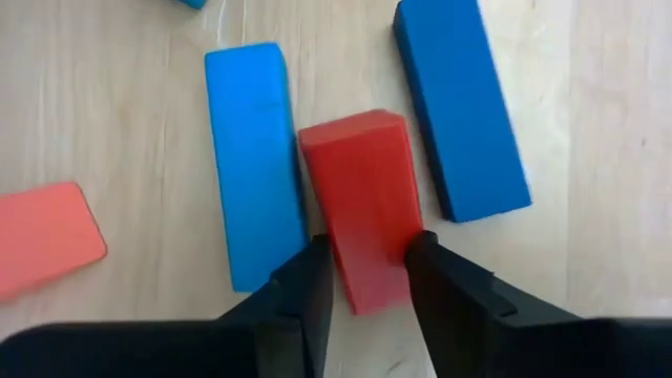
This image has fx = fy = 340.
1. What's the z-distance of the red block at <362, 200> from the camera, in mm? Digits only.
92
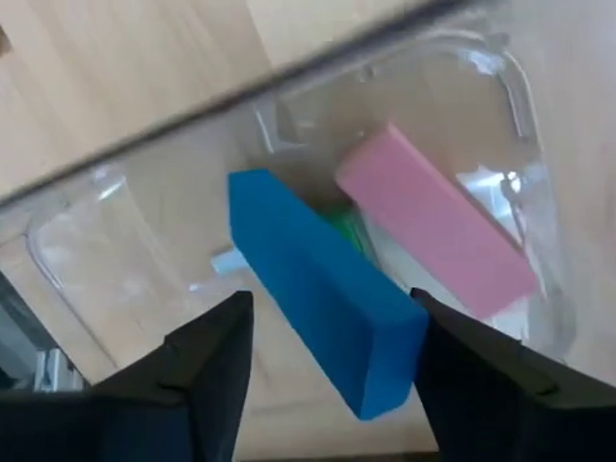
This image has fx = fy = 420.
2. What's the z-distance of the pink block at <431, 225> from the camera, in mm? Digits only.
139
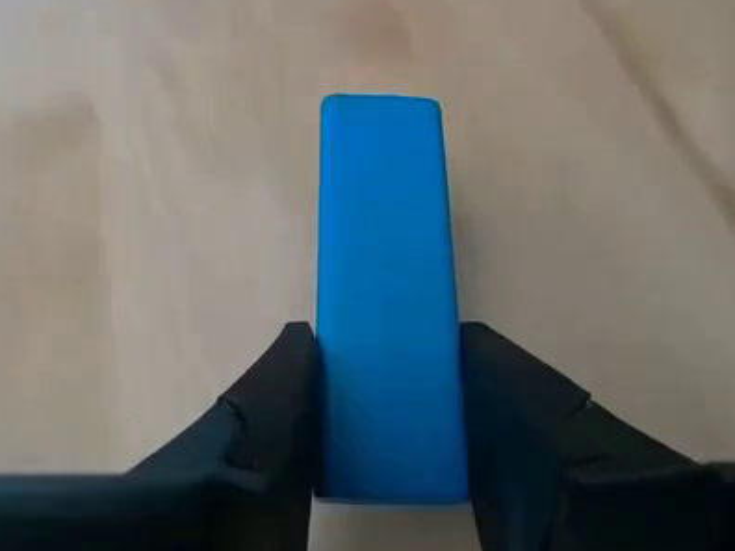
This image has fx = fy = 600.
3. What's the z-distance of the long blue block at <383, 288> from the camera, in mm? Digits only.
103
